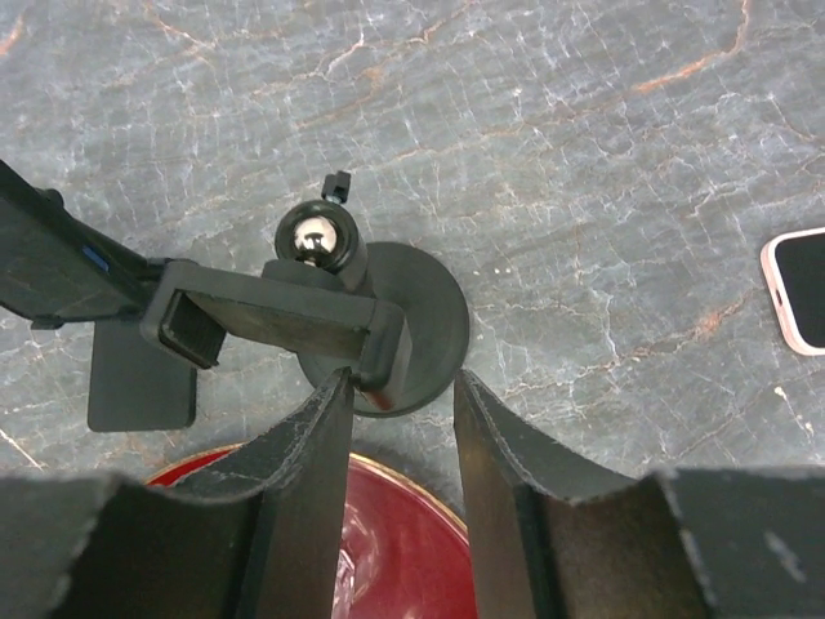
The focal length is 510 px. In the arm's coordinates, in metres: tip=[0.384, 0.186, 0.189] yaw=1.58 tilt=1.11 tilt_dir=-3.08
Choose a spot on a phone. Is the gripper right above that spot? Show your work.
Phone: at (794, 254)
Going straight down, the gripper lands at: (403, 380)
Error right in the image ≈ 0.224 m
Error up in the image ≈ 0.089 m
Image right, in the arm's axes = (cos(yaw), sin(yaw)) = (cos(1.58), sin(1.58)) = (-0.009, 1.000)
Image up, in the arm's axes = (-sin(yaw), cos(yaw)) = (-1.000, -0.009)
Move = error right * image right + error up * image up = 0.224 * (-0.009, 1.000) + 0.089 * (-1.000, -0.009) = (-0.091, 0.223) m
New position = tip + move = (0.384, 0.186) + (-0.091, 0.223) = (0.293, 0.409) m
Length of the move = sqrt((-0.091)^2 + 0.223^2) = 0.241 m
Lined up (within 0.02 m)? 0.241 >= 0.02, so no
